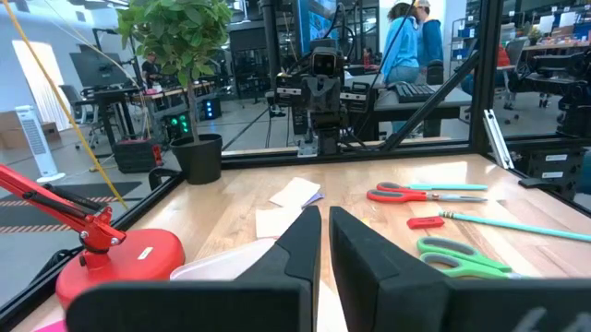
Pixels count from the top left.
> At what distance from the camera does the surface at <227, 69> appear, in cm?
Approximately 475.3 cm.
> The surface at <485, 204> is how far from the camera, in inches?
Maybe 19.1 in.
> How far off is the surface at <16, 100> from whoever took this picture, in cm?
422.8 cm or so.
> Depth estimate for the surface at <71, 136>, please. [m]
Roughly 4.753 m.
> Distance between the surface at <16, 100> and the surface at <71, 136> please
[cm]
About 79.6 cm, straight-line.
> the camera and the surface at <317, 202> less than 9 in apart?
no
